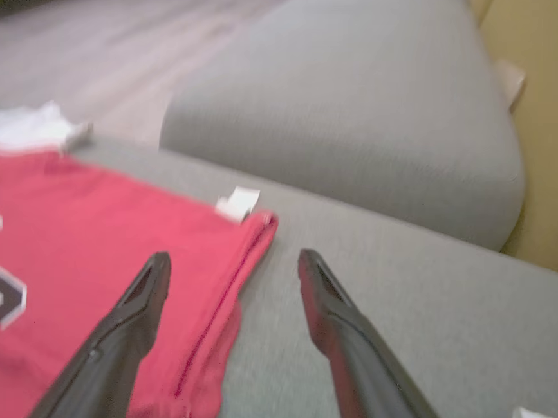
(1) Find the distance between the point at [438, 218] and the camera. Report lengths in centimetres. Format: JSON
Solution: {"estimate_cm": 46.5}
(2) What is the Euclidean distance between the point at [297, 384] and the point at [483, 51]? Report lengths in centimetres. Format: JSON
Solution: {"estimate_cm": 89.0}
(3) is the point at [284, 52] behind the point at [483, 51] depth-wise
Format: JSON
Solution: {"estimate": false}
(4) Is the point at [189, 295] further back in the scene than the point at [297, 384]? Format: JSON
Solution: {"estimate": true}
(5) the camera and the point at [55, 212] less than 20cm apart? Format: JSON
Solution: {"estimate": false}
(6) Is the separation between the point at [425, 70] and the camera under 80cm? Format: JSON
Solution: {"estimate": true}
(7) How far off is the point at [284, 52] from the point at [425, 70]? Report lengths in centimetres. Format: JSON
Solution: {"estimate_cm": 25.3}
(8) distance from the point at [189, 295] to the point at [438, 218]? Report lengths in centimetres. Format: JSON
Solution: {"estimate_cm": 38.1}
